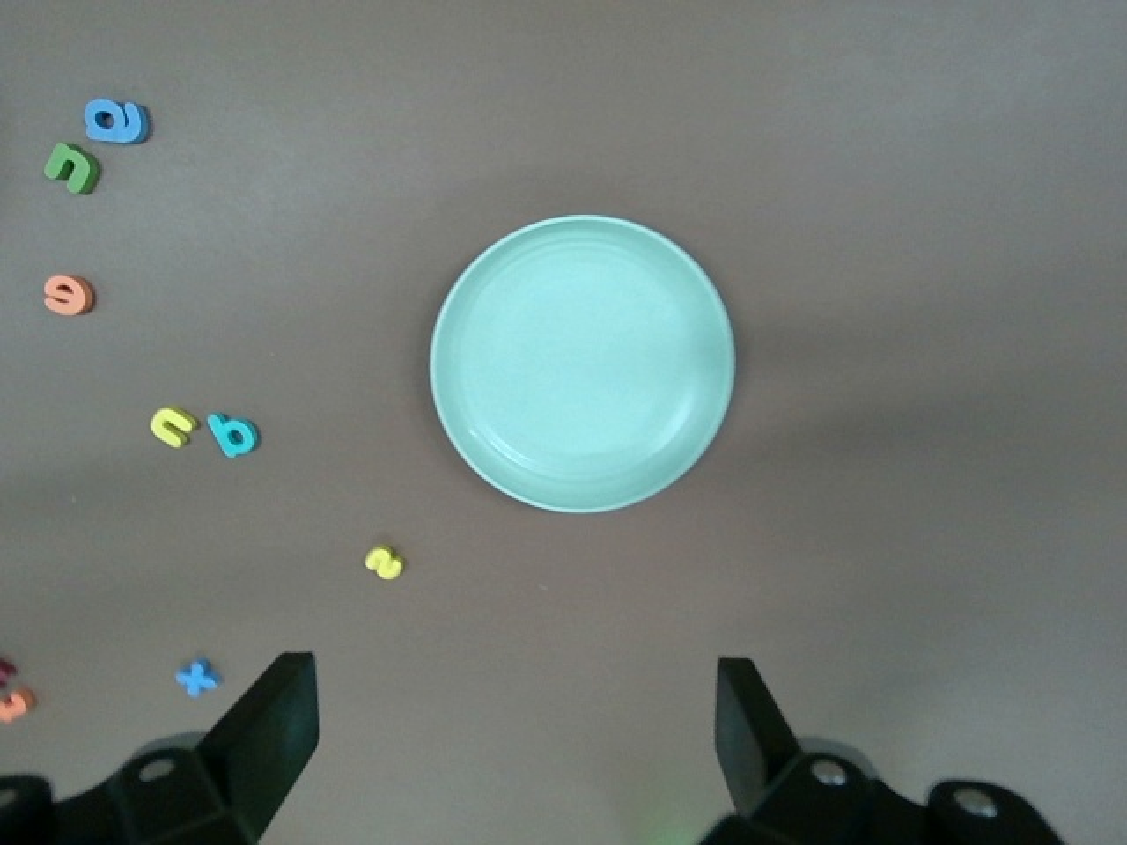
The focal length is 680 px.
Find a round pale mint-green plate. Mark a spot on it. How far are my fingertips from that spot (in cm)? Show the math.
Where the fingertips would meet: pixel (523, 673), depth ~ 16.4 cm
Round pale mint-green plate: pixel (585, 351), depth ~ 46.5 cm
Forward = object depth - fingertip depth = 46.5 - 16.4 = 30.1 cm
Right of the fingertips ~ 2.3 cm
Down from the fingertips ~ -11.0 cm
Straight-line distance = sqrt(forward**2 + right**2 + down**2) = sqrt(30.1**2 + 2.3**2 + (-11.0)**2) = 32.1 cm
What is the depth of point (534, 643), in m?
0.533
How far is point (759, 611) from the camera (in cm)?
53.1
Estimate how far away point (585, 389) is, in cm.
47.3
